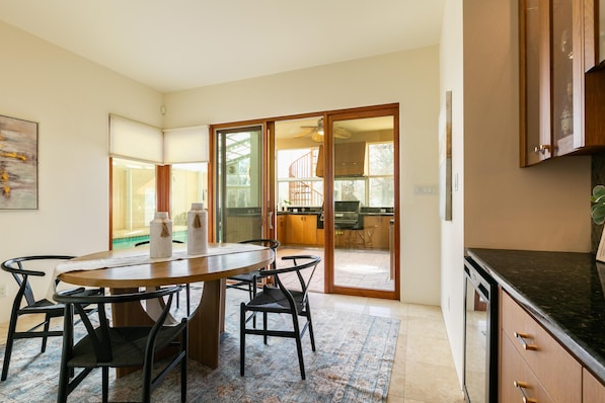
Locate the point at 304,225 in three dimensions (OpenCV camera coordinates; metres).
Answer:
(0.05, 0.57, 7.09)

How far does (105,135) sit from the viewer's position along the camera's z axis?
3832 mm

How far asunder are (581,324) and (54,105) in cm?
445

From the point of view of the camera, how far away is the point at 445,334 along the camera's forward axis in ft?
8.44

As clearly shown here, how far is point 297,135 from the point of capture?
692 cm

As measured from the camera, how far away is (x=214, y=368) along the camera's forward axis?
2.02 m

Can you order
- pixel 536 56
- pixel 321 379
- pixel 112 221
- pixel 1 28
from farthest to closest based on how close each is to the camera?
pixel 112 221
pixel 1 28
pixel 321 379
pixel 536 56

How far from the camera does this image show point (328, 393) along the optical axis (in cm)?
176

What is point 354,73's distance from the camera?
3669 mm

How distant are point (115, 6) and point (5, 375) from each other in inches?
116

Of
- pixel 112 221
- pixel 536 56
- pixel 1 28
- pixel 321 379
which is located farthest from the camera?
pixel 112 221

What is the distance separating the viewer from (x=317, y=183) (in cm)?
734

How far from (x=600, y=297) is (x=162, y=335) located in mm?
1773

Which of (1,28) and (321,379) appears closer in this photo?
(321,379)

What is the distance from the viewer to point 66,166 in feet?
11.1

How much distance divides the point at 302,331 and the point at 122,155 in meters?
3.48

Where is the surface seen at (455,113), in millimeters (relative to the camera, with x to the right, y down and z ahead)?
(1044, -596, 2050)

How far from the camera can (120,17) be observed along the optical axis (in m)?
2.84

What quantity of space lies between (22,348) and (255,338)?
177 centimetres

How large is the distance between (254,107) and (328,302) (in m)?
2.74

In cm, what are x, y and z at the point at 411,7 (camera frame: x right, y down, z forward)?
(98, -174, 271)

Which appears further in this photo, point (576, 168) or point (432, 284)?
point (432, 284)

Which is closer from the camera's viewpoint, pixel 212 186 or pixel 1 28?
pixel 1 28
